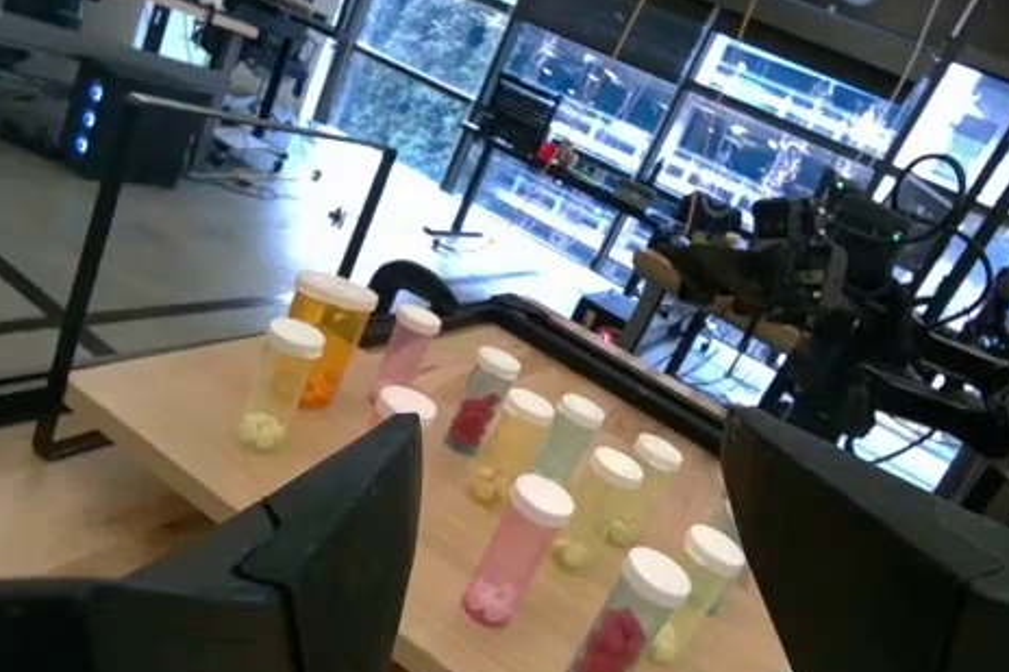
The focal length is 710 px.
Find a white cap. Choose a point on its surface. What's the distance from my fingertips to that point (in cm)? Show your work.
Where the fingertips would meet: pixel (572, 443), depth ≈ 11.0 cm
White cap: pixel (657, 577), depth ≈ 27.1 cm
Ahead = object depth - fingertip depth = 27.1 - 11.0 = 16.1 cm
Right of the fingertips ≈ 4.8 cm
Down from the fingertips ≈ 8.0 cm
Distance = sqrt(ahead^2 + right^2 + down^2) = sqrt(16.1^2 + 4.8^2 + 8.0^2) = 18.6 cm
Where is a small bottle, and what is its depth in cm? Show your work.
Position in the image: (540, 501)
Edges: (486, 625), (550, 482)
Size in pixels = sqrt((550 - 486)^2 + (625 - 482)^2) = 157 px
True size ≈ 6.7 cm
Distance = focal length * true size / size in pixels = 710 * 6.7 / 157 = 30.3 cm
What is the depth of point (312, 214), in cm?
384.7
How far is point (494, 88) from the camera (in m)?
4.02
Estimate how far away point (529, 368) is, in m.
0.74
